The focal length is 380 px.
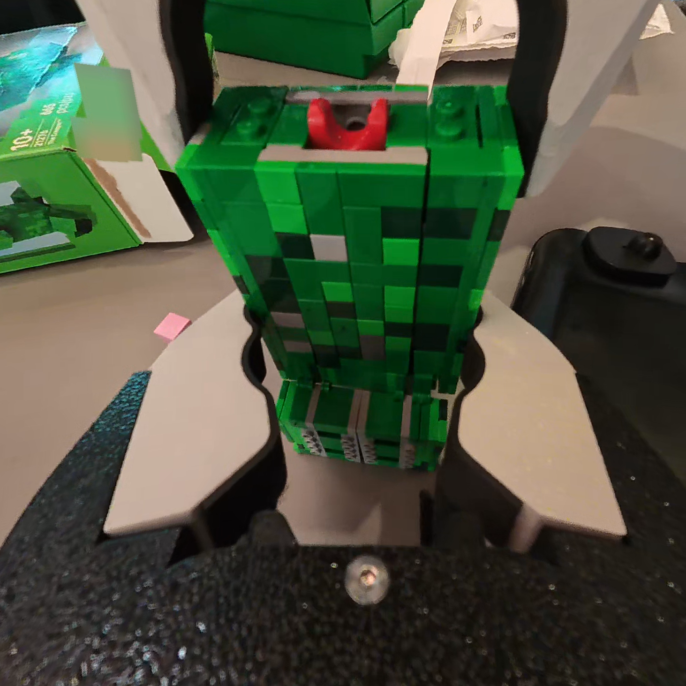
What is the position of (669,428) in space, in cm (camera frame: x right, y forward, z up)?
(14.6, 16.3, -3.8)

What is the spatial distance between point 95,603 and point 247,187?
0.070 m

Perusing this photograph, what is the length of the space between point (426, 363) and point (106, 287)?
0.233m

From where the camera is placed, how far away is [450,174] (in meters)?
0.065

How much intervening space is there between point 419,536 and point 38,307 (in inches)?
10.62

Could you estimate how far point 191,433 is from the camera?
0.077 m

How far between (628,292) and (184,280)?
0.887 feet

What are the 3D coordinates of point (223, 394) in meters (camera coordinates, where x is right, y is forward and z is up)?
(-0.026, 0.085, -0.011)

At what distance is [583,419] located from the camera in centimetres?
7.6

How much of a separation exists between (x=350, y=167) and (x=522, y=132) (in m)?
0.037

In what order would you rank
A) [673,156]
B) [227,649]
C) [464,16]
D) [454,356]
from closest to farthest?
[227,649], [454,356], [673,156], [464,16]

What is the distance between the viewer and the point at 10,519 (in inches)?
7.47

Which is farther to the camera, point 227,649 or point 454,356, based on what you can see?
point 454,356

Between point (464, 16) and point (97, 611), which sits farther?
point (464, 16)

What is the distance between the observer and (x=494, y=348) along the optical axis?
0.095 meters

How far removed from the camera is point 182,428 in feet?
0.256

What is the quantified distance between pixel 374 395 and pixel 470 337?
5.7cm

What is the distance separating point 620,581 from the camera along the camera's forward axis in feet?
0.175

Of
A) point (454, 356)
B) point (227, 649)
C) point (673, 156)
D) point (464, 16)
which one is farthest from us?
point (464, 16)

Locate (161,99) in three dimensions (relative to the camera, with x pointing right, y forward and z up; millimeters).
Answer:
(-34, 71, 47)

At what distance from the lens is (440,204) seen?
71 millimetres

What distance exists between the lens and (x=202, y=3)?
71mm
